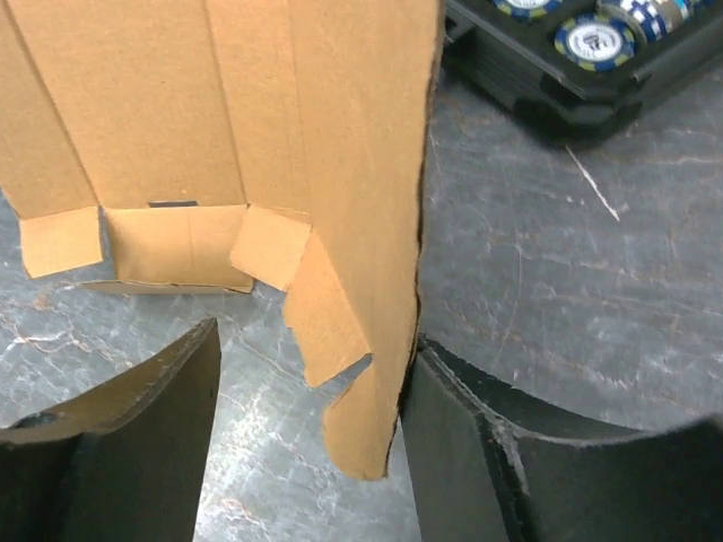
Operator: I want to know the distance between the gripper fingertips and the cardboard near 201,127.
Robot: 147 mm
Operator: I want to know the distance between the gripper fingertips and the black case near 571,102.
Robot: 204 mm
